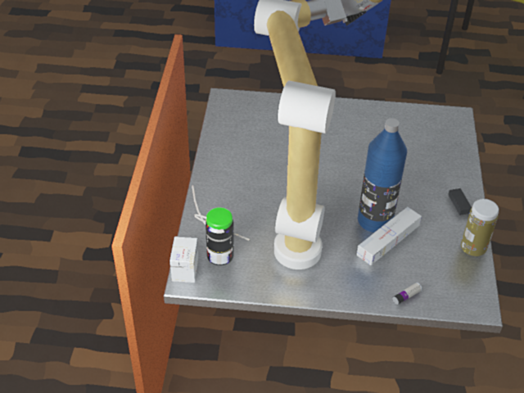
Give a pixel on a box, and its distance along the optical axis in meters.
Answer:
(388, 236), 1.911 meters

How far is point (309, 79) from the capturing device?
160.7 cm

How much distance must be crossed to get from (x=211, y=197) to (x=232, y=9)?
1.65 metres

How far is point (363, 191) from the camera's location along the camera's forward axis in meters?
1.91

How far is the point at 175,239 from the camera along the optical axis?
6.041ft

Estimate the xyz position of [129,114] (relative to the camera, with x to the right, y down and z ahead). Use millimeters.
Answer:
(-534, -332, 3280)

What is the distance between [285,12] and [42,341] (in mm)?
1308

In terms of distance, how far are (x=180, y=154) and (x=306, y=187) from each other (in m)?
0.76

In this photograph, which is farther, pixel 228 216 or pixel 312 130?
pixel 228 216

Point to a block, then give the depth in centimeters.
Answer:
(459, 201), 202.0 centimeters

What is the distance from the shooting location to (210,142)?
2.18 metres

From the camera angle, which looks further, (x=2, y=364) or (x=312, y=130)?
(x=2, y=364)

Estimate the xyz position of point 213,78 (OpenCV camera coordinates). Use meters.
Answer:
(-0.207, -0.504, 3.458)

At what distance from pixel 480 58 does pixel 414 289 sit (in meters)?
2.05

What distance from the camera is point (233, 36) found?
11.715 feet

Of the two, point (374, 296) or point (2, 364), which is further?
point (2, 364)

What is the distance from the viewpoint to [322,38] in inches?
139.09

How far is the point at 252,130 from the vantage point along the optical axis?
7.285 feet

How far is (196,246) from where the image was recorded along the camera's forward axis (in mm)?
1832
